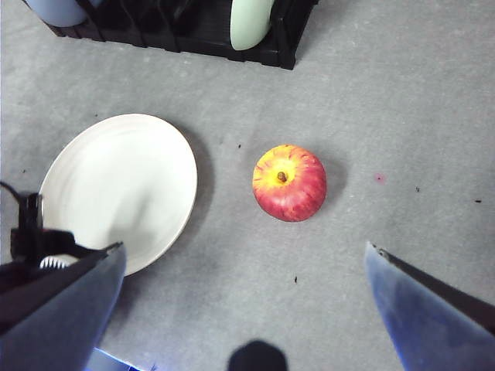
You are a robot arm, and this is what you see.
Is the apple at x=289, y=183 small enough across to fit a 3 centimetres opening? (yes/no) No.
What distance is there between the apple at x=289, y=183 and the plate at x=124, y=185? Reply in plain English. The estimated distance from the plate at x=124, y=185 to the apple at x=289, y=183 is 22.3 centimetres.
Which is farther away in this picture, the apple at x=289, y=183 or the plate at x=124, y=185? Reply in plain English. Comparing the plate at x=124, y=185 and the apple at x=289, y=183, the more distant object is the plate.
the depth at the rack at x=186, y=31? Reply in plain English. Looking through the camera, the rack at x=186, y=31 is about 47.3 centimetres away.
